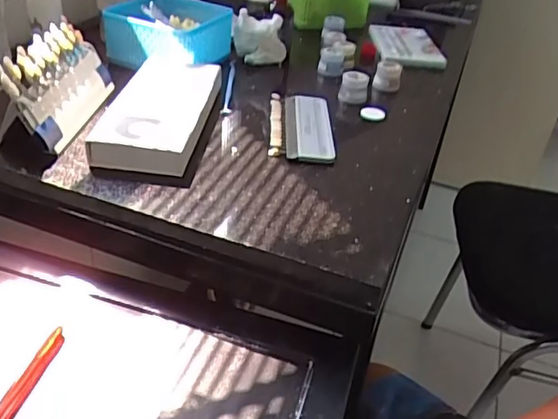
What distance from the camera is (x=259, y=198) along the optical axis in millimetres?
493

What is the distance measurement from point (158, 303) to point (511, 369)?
66.8 cm

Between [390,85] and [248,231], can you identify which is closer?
[248,231]

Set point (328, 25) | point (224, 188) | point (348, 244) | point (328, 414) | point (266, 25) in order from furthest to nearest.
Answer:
point (328, 25) → point (266, 25) → point (224, 188) → point (348, 244) → point (328, 414)

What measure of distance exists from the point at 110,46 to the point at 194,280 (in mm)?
367

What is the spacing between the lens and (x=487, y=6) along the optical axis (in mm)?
1143

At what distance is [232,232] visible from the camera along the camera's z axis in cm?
45.2

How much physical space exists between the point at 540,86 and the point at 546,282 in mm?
695

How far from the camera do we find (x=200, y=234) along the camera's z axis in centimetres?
45.3

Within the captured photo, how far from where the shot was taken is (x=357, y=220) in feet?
1.570

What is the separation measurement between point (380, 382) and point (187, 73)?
1.452ft

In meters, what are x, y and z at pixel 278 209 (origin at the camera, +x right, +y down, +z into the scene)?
(0.000, 0.000, 0.484)

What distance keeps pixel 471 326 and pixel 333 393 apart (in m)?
1.025

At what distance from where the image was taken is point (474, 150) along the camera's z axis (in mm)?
1332

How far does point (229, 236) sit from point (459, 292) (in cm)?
97.0

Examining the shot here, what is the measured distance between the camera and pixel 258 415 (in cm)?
40.1

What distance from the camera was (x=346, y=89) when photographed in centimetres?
67.2

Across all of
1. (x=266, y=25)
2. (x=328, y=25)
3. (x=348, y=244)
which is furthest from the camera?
(x=328, y=25)

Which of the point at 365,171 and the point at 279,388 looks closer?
the point at 279,388

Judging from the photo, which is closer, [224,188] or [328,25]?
[224,188]

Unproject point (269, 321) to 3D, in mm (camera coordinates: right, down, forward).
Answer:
(-8, 95, 472)

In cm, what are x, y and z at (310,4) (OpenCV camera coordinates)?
(4.9, -31.6, 86.0)

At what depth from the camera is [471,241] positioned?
0.993 meters
